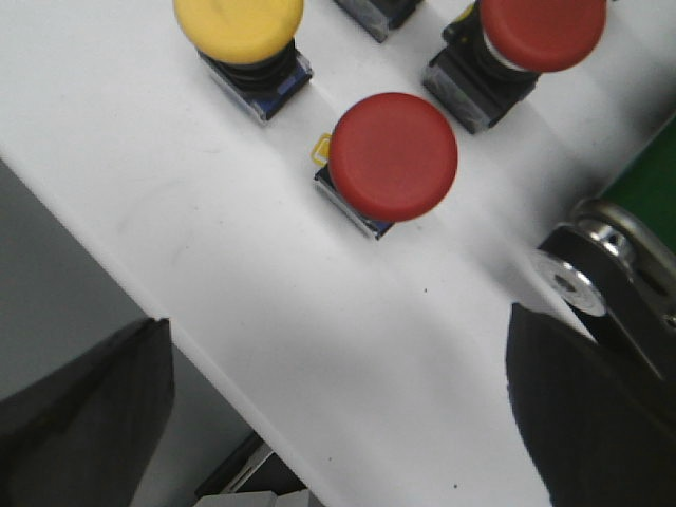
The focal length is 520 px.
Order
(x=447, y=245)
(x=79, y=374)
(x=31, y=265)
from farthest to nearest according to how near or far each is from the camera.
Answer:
(x=31, y=265) → (x=447, y=245) → (x=79, y=374)

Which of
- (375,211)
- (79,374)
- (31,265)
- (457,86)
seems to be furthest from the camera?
(31,265)

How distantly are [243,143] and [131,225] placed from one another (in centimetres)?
5.8

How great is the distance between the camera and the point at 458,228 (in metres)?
0.226

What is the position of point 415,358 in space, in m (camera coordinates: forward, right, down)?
(0.221, 0.033, 0.055)

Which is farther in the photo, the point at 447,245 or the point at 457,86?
the point at 447,245

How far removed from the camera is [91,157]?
0.218m

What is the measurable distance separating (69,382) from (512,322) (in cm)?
8.6

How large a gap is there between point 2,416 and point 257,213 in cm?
15.6

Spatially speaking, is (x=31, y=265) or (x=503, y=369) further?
(x=31, y=265)

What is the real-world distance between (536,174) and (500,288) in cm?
5.3

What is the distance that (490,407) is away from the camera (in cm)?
22.1

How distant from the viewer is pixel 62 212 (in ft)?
0.712

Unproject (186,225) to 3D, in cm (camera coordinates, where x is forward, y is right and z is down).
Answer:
(21.9, -6.4, -0.2)

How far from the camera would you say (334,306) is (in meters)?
0.220

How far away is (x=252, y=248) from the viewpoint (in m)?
0.220

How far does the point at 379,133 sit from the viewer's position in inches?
6.06

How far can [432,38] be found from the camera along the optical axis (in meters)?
0.230

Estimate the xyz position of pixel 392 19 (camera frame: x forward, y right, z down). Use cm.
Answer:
(20.7, 2.1, -8.4)

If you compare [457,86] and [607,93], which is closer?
[457,86]

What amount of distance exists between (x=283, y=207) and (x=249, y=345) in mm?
60

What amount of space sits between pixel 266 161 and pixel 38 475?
6.71 inches

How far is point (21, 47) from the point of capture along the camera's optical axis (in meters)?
0.219
